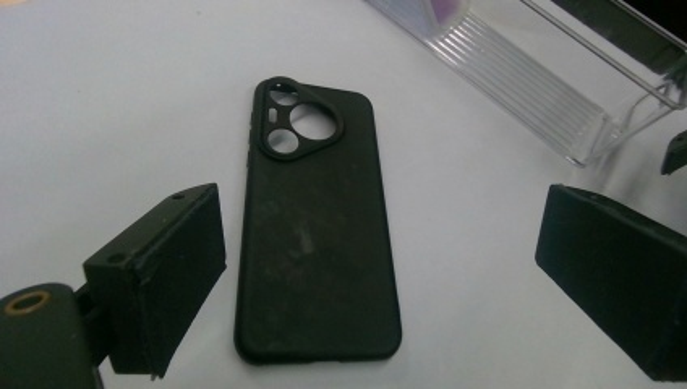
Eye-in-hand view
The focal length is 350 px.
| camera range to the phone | 18 cm. |
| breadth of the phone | 8 cm. |
